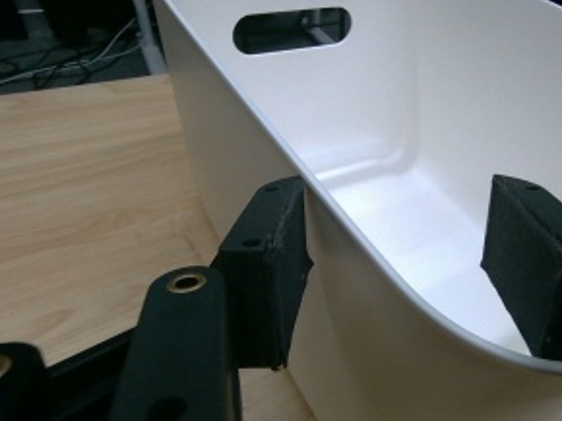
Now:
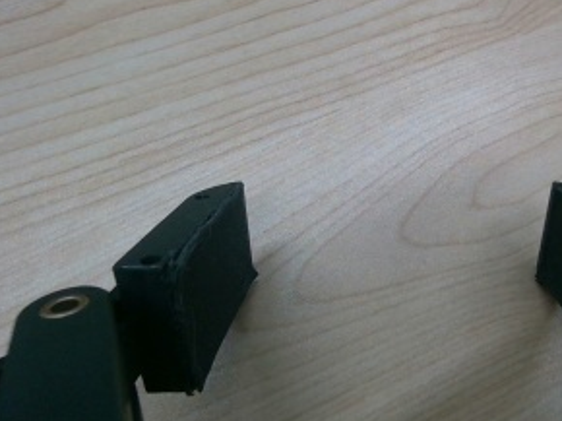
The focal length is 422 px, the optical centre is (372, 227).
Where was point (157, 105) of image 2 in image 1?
out of view
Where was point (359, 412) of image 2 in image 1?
out of view
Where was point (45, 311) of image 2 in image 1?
on the gripper
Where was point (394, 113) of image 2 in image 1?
out of view
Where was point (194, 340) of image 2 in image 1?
on the gripper
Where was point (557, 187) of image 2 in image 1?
on the gripper
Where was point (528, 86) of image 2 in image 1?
out of view
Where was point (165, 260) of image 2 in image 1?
on the gripper
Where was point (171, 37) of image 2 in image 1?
out of view
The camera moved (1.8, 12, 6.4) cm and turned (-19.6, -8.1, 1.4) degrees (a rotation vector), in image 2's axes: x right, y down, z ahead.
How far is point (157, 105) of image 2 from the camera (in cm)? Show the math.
Match in image 1: out of view, so can't triangulate
Depth ~ 12.3 cm
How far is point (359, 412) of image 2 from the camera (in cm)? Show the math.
Match in image 1: out of view, so can't triangulate
Depth ~ 9.1 cm
